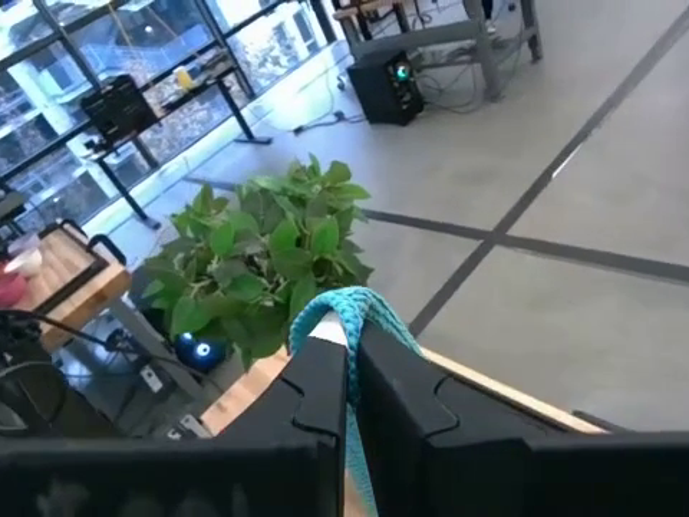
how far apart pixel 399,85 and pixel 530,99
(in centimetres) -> About 95 centimetres.
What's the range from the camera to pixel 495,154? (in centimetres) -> About 284 centimetres.
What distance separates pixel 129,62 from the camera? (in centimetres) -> About 444 centimetres.
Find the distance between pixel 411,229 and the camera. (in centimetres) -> About 260 centimetres.
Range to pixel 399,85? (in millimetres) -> About 3610 millimetres.
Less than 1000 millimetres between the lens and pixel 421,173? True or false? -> False.
